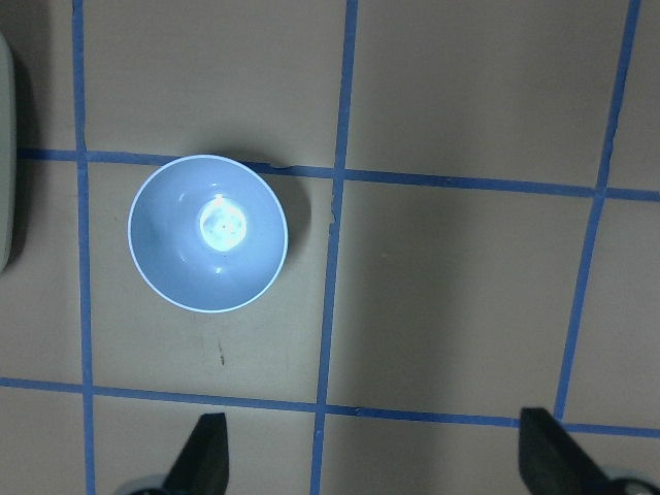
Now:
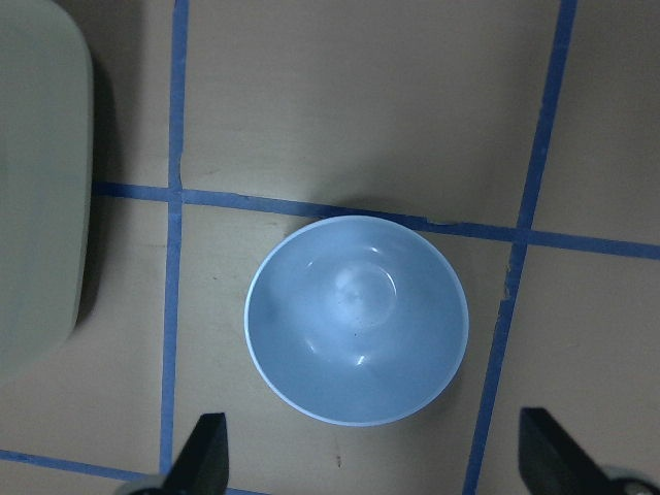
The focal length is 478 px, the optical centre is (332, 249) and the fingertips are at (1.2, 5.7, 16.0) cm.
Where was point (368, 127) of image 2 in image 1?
[221, 98]
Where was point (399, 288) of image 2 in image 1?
[246, 214]
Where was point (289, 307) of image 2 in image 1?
[169, 233]
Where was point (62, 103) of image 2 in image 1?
out of view
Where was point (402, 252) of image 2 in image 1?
[244, 185]
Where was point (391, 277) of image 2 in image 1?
[241, 207]
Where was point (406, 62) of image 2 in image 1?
[243, 49]
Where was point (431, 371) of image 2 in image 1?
[268, 269]
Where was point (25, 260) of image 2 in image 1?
out of view
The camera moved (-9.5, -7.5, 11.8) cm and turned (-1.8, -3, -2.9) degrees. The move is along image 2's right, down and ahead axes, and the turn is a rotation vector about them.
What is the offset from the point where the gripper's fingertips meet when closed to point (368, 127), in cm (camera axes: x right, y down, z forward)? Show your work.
Same point in image 1: (221, 98)
Lens distortion: small
Corrected for the turn = (221, 98) rotated by (1.8, 3, 2.9) degrees = (254, 78)
Disparity in x = 254 − 368 = -114 px
Pixels from centre = 254 − 332 = -78 px
Depth = (focal length × move right − pixels from centre × move ahead) ÷ disparity = (478 × (-9.5) − (-78) × 11.8) ÷ (-114) = (-4541 − (-920.4)) ÷ (-114) = -3620.6 ÷ (-114) = 31.8 cm
Right of the camera = (x − centre x) × depth ÷ focal length = (368 − 332) × 31.8 ÷ 478 = 2.4 cm
Down from the camera = (y − centre y) × depth ÷ focal length = (127 − 249) × 31.8 ÷ 478 = -8.1 cm
From the fingertips = (right, down, depth) − fingertips = (2.4, -8.1, 31.8) − (1.2, 5.7, 16.0) = (1.2, -13.8, 15.8) cm
Between the fingers? no
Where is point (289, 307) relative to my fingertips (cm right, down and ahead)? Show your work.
Same point in image 1: (169, 233)
Lens distortion: small
Corrected for the turn = (169, 233) rotated by (1.8, 3, 2.9) degrees = (198, 211)
Disparity in y = 211 − 307 = -96 px
Pixels from centre = 211 − 249 = -38 px
Depth = (focal length × move down − pixels from centre × move ahead) ÷ disparity = (478 × (-7.5) − (-38) × 11.8) ÷ (-96) = (-3585 − (-448.4)) ÷ (-96) = -3136.6 ÷ (-96) = 32.7 cm
Right of the camera = (x − centre x) × depth ÷ focal length = (289 − 332) × 32.7 ÷ 478 = -2.9 cm
Down from the camera = (y − centre y) × depth ÷ focal length = (307 − 249) × 32.7 ÷ 478 = 4.0 cm
From the fingertips = (right, down, depth) − fingertips = (-2.9, 4.0, 32.7) − (1.2, 5.7, 16.0) = (-4.1, -1.7, 16.7) cm
Between the fingers? no
